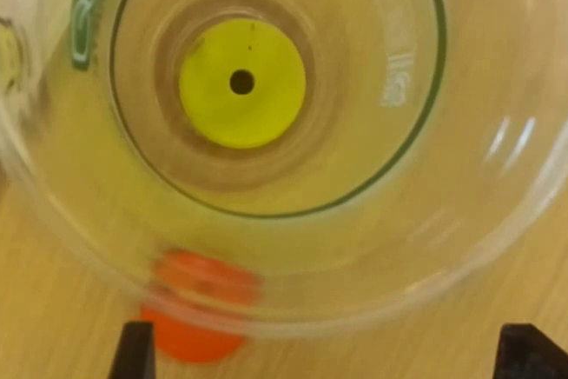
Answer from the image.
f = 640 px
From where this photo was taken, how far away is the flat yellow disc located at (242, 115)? Roughly 18.8 cm
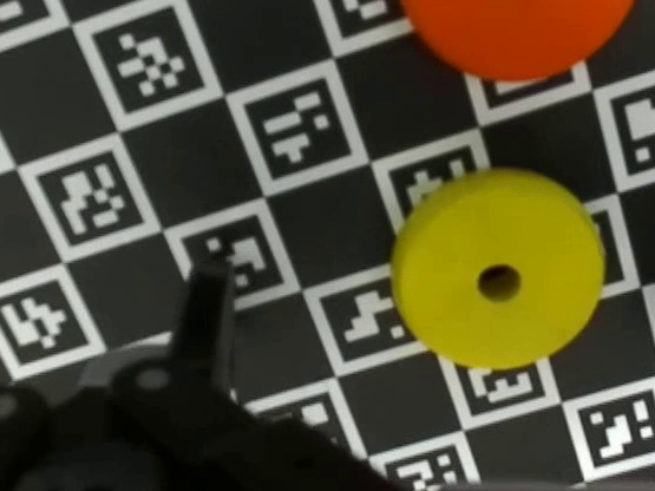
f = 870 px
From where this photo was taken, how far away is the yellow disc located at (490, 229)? Roughly 14.8 cm
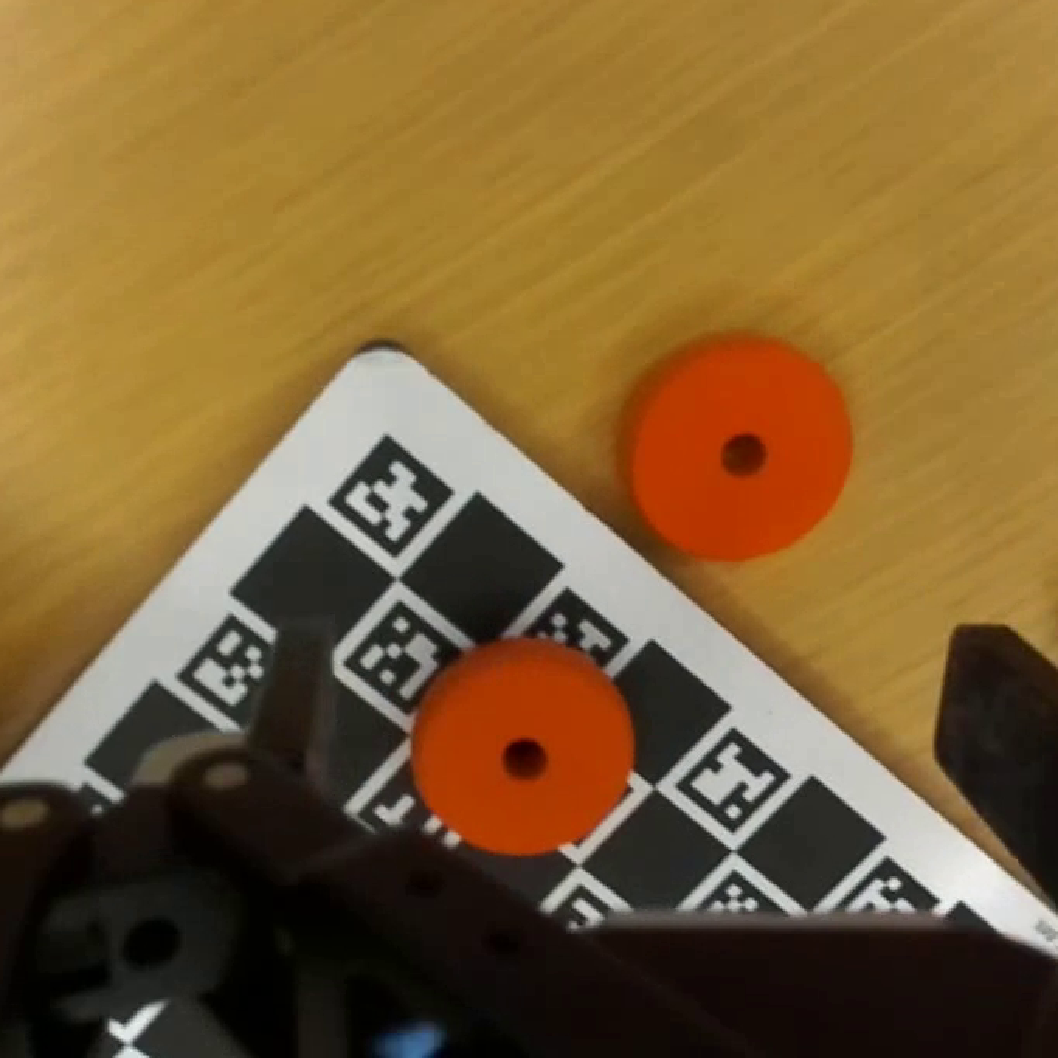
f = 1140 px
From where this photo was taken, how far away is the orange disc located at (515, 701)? Roughly 18.6 cm
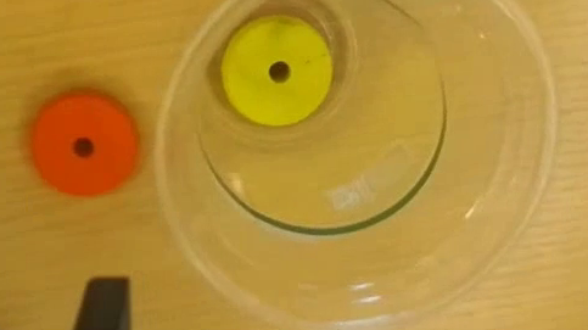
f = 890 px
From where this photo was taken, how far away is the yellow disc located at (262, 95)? Roughly 30.1 cm
